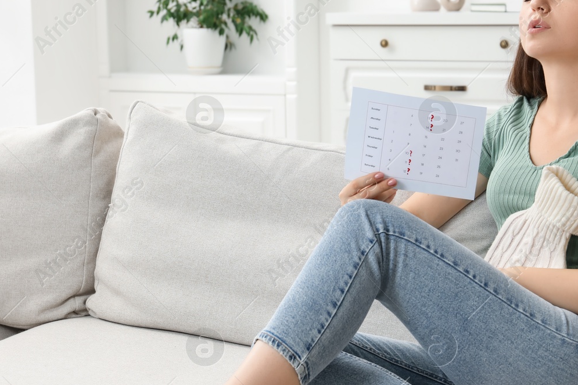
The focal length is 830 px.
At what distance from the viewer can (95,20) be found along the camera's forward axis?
3.74 m

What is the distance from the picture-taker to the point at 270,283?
1500mm

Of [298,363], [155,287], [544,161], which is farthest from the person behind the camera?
[155,287]

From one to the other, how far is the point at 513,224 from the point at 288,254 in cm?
42

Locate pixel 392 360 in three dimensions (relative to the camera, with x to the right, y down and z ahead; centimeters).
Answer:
(16, 27, 129)

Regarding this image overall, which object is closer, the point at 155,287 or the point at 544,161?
the point at 544,161

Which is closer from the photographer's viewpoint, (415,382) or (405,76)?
(415,382)

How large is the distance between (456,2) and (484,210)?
1988 mm

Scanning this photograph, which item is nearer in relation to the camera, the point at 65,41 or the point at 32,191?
the point at 32,191

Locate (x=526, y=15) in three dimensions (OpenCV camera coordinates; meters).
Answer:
(0.40, -0.30, 1.38)

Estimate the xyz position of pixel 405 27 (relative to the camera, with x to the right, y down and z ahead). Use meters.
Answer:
(0.45, -0.63, 3.18)

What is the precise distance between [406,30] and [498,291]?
7.26ft

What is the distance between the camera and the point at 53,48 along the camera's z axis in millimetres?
3509

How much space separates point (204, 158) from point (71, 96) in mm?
2163

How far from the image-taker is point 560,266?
1.23 m

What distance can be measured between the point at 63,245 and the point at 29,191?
0.44 feet

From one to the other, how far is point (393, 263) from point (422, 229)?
0.06 metres

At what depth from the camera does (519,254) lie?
1271 mm

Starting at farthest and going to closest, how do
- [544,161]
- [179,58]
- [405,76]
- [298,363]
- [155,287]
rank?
1. [179,58]
2. [405,76]
3. [155,287]
4. [544,161]
5. [298,363]

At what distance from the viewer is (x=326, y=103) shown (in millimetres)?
3703

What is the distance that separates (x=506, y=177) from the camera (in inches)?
53.5

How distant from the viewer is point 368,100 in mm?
1341

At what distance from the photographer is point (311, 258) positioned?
46.0 inches
